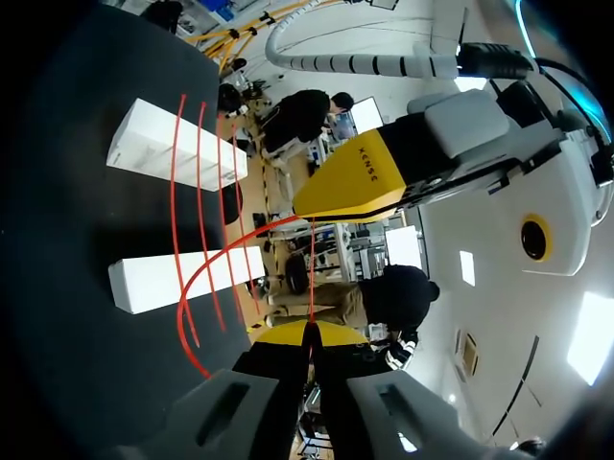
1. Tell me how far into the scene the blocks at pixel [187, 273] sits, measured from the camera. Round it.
0.2 m
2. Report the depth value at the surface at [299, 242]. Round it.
2.6 m
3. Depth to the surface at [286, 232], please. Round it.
2.2 m
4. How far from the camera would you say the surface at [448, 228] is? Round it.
3.5 m
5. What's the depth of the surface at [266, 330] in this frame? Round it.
1.7 m
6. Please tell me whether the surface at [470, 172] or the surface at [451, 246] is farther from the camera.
the surface at [451, 246]
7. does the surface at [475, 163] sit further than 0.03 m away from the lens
yes
